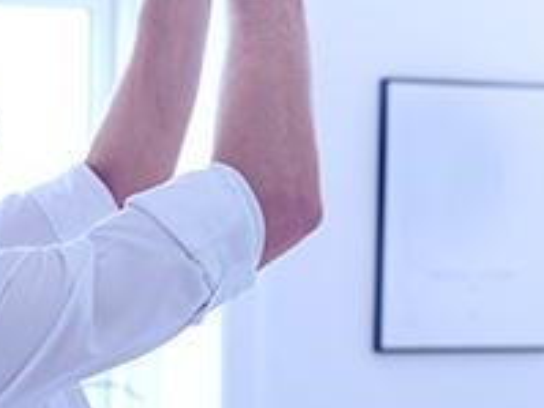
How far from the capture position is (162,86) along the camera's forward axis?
1.87 m

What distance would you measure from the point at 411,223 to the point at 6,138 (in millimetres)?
822

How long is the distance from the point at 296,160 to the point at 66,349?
0.79 feet

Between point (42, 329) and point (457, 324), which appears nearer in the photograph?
point (42, 329)

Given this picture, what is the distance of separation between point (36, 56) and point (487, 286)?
1023 mm

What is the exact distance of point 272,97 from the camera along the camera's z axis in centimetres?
142

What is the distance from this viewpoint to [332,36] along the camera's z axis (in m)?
3.43

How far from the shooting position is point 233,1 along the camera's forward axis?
145 cm

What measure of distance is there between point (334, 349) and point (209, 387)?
276 mm

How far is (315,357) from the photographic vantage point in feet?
11.3

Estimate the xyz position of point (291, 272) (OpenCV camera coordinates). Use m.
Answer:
(0.04, 0.13, 3.41)

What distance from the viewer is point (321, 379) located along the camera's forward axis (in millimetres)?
3467

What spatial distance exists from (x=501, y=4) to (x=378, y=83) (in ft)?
1.11

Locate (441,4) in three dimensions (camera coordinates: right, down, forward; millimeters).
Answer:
(340, -402, 3551)

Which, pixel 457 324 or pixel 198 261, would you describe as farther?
pixel 457 324

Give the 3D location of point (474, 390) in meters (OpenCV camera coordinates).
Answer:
(0.41, 0.38, 3.63)

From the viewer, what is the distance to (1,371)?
1.36 m

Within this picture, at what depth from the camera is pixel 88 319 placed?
1.35 m

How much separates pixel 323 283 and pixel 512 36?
2.17ft

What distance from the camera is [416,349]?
11.6 ft
